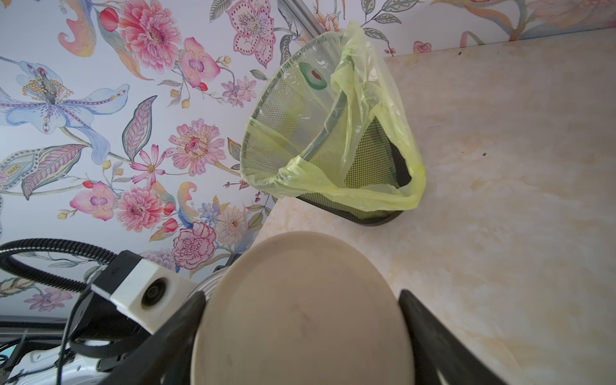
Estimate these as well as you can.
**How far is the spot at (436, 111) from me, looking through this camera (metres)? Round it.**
Approximately 0.44 metres.

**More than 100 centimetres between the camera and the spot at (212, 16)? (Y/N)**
N

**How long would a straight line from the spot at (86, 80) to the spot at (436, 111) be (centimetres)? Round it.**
Just about 75 centimetres.

